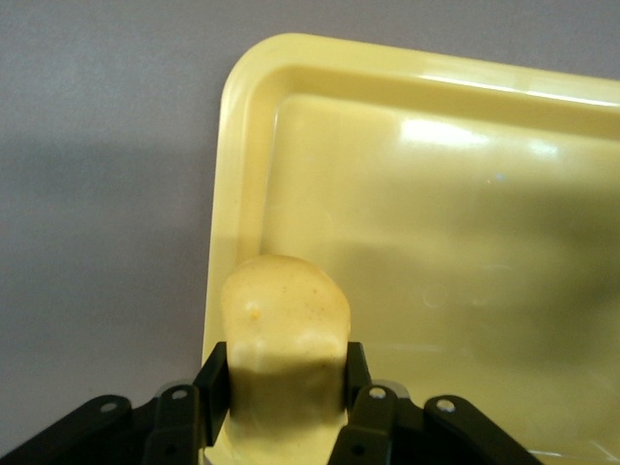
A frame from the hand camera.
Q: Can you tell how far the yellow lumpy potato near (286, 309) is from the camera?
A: 13 centimetres
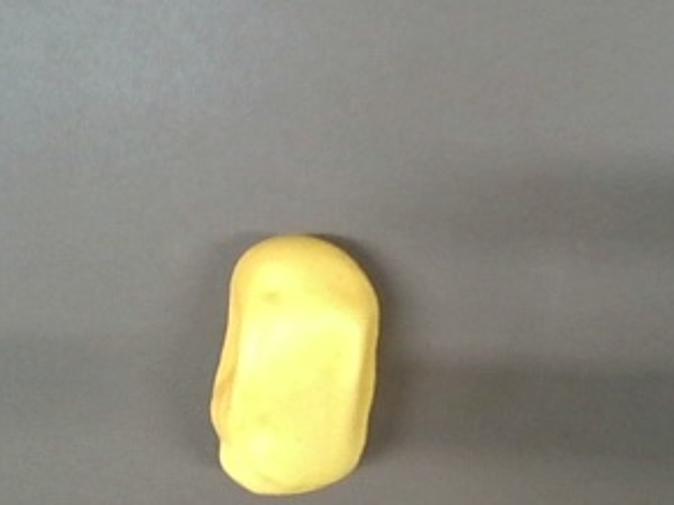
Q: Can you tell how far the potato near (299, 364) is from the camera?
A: 29 centimetres
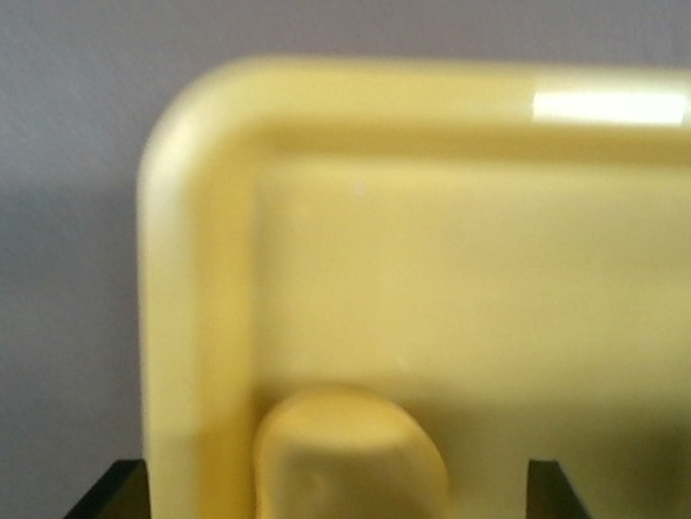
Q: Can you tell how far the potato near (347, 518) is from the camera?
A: 19 centimetres
